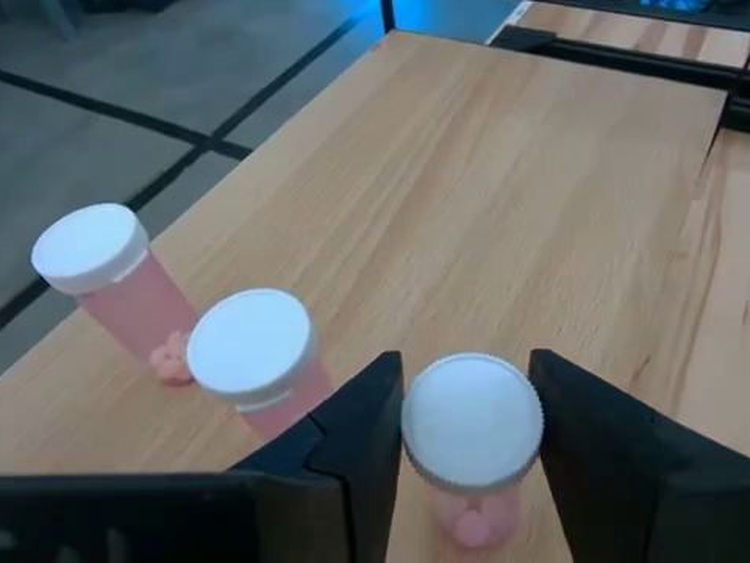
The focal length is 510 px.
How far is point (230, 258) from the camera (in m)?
0.209
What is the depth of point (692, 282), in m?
0.361
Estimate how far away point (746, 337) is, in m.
0.331
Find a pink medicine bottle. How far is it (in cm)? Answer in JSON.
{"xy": [96, 263], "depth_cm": 12.5}
